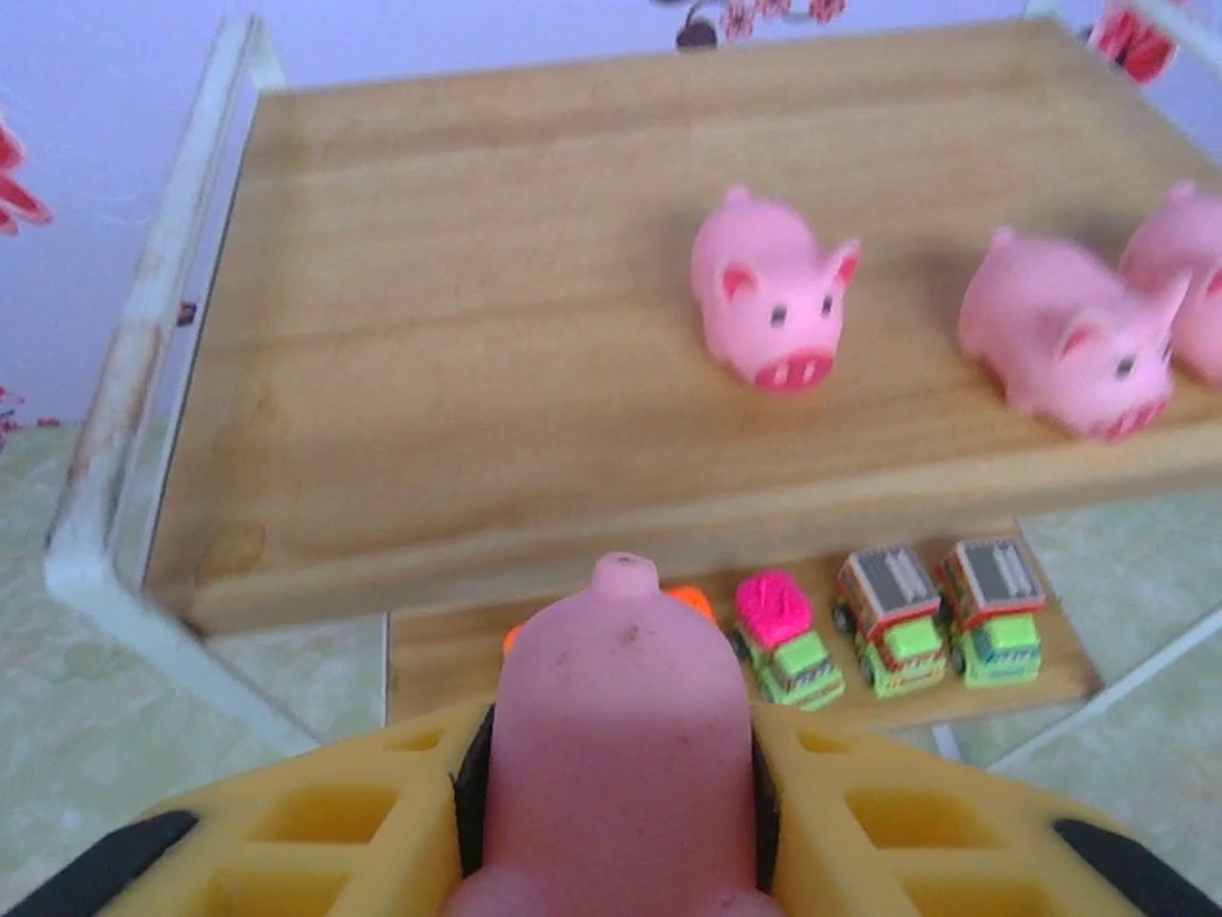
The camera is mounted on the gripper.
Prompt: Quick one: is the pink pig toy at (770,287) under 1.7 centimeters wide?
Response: no

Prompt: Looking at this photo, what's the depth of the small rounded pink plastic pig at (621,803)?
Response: approx. 7.2 centimeters

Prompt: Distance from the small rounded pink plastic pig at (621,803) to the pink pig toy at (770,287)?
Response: approx. 11.5 centimeters

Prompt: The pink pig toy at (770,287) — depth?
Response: approx. 15.8 centimeters

